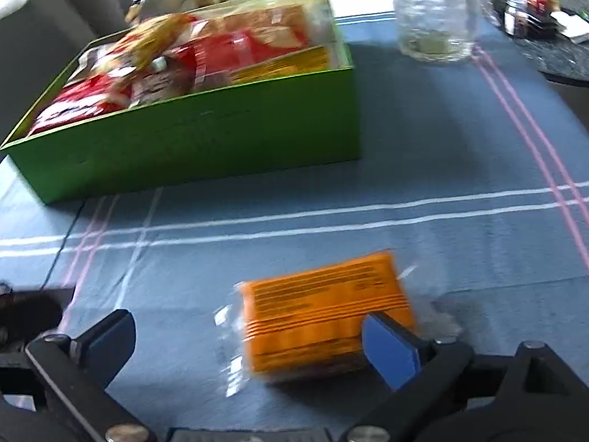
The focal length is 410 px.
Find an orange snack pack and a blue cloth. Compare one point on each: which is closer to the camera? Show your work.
Orange snack pack: pixel (303, 321), depth ≈ 15.7 cm
Blue cloth: pixel (462, 179), depth ≈ 22.7 cm
Depths: 15.7 < 22.7
Answer: orange snack pack
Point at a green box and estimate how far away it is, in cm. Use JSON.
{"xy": [303, 120], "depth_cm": 24.5}
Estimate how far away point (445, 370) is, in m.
0.076
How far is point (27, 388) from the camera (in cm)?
7.9
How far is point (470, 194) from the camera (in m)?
0.218
